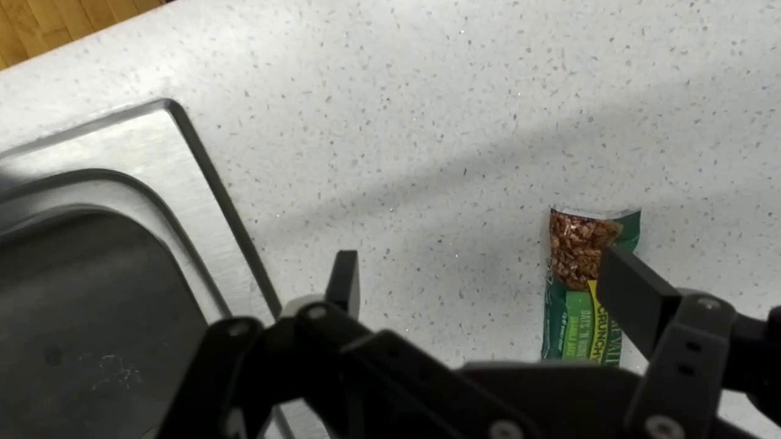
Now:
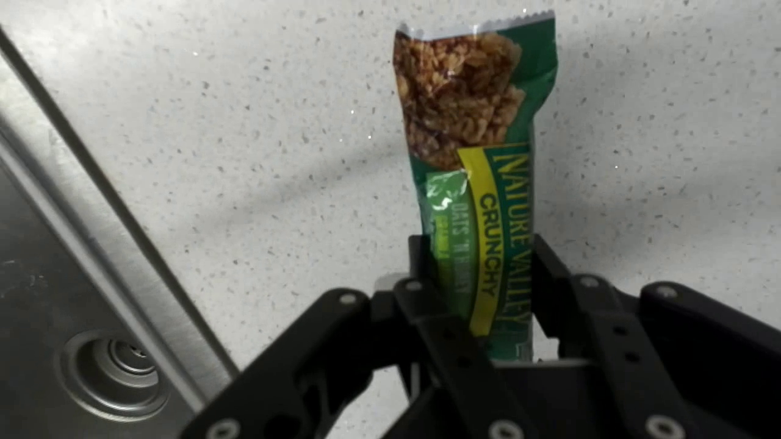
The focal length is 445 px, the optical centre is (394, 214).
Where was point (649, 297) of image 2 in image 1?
on the gripper
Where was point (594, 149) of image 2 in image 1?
hidden
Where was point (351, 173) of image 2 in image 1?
[494, 324]
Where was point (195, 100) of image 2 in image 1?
[376, 261]
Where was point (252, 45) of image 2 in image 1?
[432, 224]
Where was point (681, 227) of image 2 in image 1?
hidden
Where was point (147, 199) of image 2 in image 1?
hidden
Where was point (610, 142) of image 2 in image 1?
hidden
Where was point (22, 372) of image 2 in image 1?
out of view
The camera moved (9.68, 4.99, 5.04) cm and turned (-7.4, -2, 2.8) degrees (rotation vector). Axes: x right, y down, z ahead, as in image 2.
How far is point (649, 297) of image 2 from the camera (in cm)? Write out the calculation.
In image 1: it moves with the camera, so can't triangulate
Depth ≈ 11.9 cm
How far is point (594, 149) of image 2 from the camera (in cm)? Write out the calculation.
In image 1: hidden, so can't triangulate
Depth ≈ 22.2 cm
